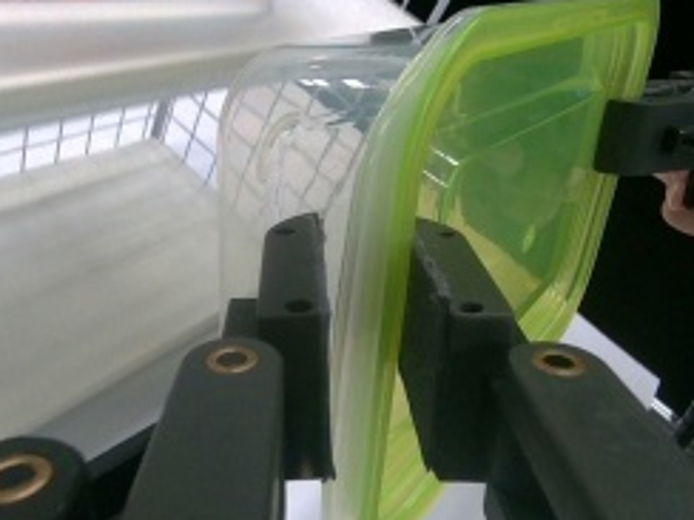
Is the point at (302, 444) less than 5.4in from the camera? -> yes
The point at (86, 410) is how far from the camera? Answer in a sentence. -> The camera is 12.3in from the point at (86, 410).
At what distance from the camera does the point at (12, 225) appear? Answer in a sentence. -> The point at (12, 225) sits about 14.0in away.
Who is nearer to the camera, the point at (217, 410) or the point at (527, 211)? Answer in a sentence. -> The point at (217, 410) is the nearer one.
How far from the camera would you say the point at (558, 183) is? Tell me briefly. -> Estimated at 8.0in.
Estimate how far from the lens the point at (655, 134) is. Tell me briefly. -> Maybe 7.7in.
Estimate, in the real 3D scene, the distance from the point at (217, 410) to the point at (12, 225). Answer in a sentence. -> It comes to 13.5in.
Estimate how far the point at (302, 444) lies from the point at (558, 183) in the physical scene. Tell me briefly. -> Close to 5.8in.
